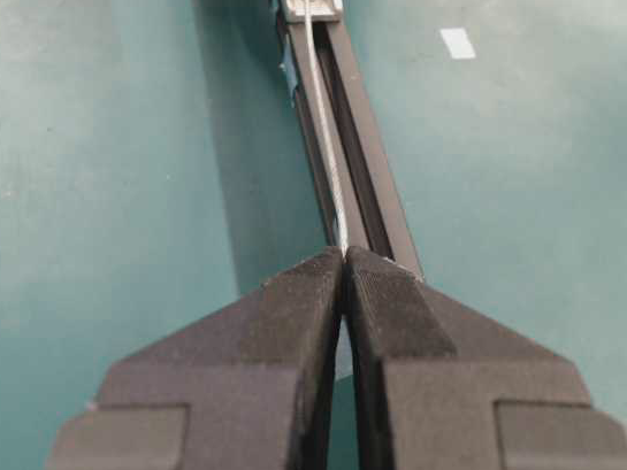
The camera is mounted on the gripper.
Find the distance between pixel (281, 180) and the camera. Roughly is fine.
Estimated at 254mm.
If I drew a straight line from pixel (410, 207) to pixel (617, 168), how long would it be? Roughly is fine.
roughly 84mm
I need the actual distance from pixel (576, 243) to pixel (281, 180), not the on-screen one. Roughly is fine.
Best guess: 104mm.
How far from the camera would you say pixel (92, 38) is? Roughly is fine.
Somewhere near 283mm.
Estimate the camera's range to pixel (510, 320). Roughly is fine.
139mm from the camera.
